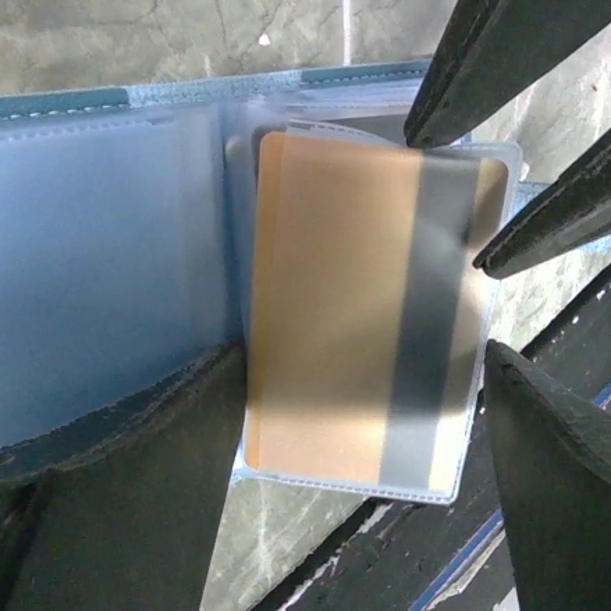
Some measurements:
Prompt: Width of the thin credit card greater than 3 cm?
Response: yep

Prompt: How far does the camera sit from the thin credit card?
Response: The camera is 13.1 cm from the thin credit card.

